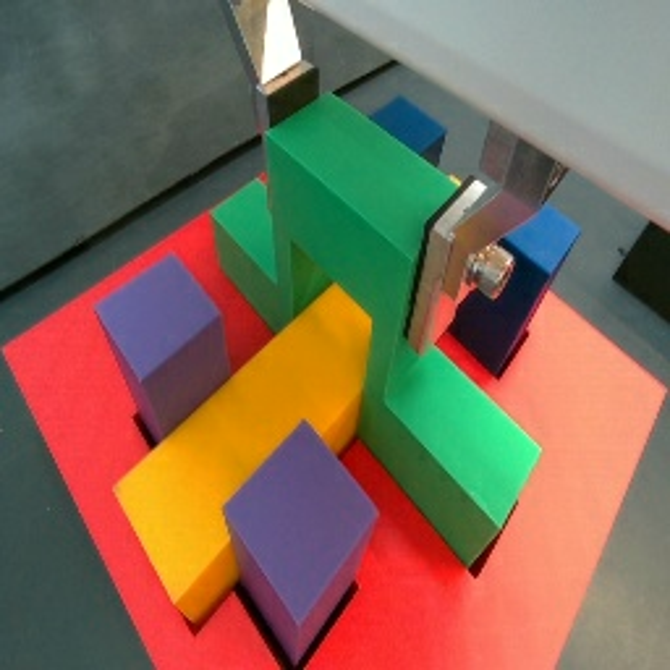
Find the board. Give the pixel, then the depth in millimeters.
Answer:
[561,459], 182 millimeters

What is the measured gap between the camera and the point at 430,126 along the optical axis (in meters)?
0.197

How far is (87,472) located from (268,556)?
10.2cm

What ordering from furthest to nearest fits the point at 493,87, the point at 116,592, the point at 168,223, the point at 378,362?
1. the point at 168,223
2. the point at 116,592
3. the point at 378,362
4. the point at 493,87

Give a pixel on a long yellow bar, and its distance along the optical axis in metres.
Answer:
[249,433], 0.145 metres

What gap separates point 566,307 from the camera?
226 mm

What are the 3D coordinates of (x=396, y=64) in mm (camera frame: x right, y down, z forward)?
(78, -231, 459)

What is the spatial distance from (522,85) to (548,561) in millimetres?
148

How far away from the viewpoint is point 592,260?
327 millimetres

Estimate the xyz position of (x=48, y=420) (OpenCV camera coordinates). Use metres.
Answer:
(-0.118, 0.026, 0.173)

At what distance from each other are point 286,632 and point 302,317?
0.089 m

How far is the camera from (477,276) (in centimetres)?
10.8

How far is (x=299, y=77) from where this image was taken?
0.137m

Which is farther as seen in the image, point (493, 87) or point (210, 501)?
point (210, 501)

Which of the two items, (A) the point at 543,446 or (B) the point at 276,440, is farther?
(A) the point at 543,446

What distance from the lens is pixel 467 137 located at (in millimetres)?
399

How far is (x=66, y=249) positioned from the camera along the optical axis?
0.283 m

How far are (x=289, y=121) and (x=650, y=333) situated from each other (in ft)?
0.974

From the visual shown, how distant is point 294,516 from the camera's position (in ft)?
0.349
